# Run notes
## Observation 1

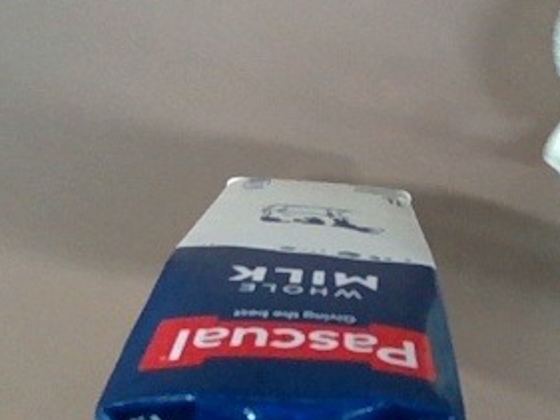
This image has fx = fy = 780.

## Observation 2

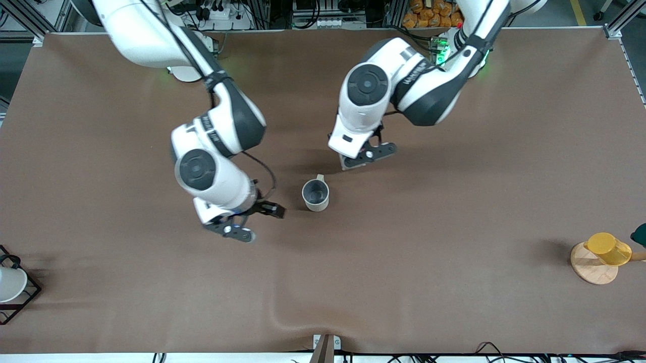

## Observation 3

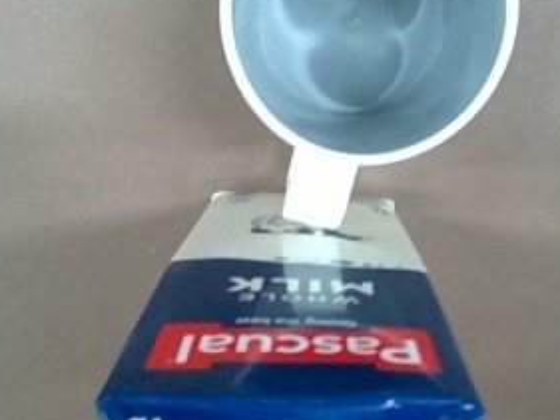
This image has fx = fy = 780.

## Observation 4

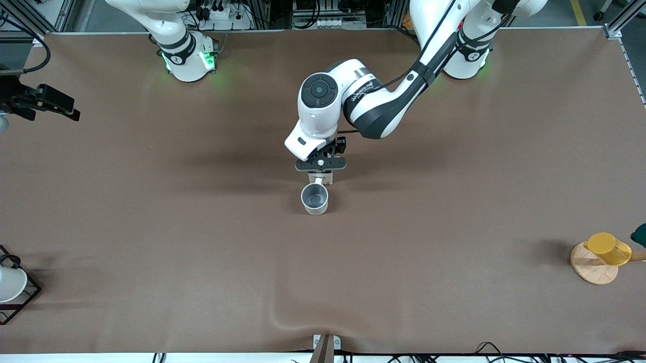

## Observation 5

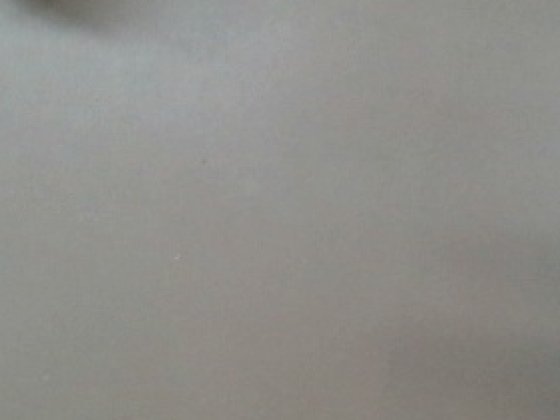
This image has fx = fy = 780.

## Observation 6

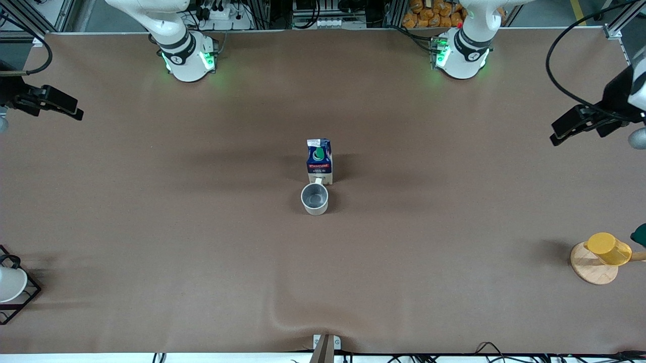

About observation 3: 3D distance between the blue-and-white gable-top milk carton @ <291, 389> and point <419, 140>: 11.2 cm
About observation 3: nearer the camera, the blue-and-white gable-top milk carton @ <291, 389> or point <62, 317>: the blue-and-white gable-top milk carton @ <291, 389>
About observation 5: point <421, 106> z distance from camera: 61.8 cm
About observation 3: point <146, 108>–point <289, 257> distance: 13.7 cm
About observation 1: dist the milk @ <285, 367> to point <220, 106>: 25.5 cm
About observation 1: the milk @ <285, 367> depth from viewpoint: 13.6 cm
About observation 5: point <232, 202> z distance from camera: 63.8 cm
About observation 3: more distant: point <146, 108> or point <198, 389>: point <146, 108>
